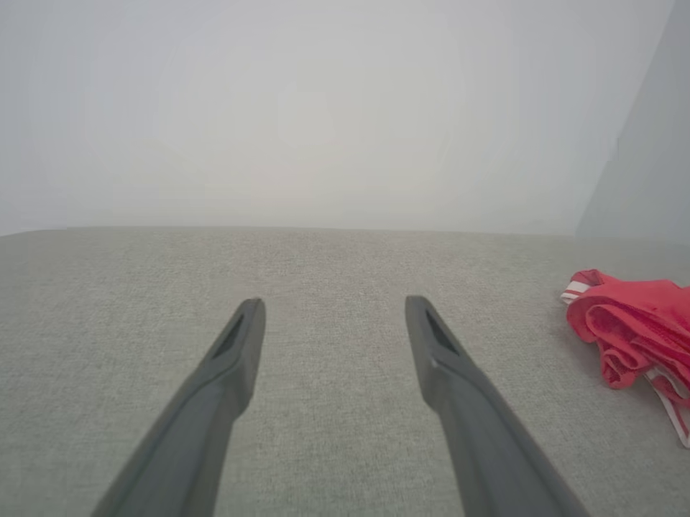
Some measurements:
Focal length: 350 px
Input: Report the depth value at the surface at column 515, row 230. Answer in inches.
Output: 28.5 inches
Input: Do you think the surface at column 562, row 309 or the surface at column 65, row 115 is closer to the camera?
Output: the surface at column 562, row 309
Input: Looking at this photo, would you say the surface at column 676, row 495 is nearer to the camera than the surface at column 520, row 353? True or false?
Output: true
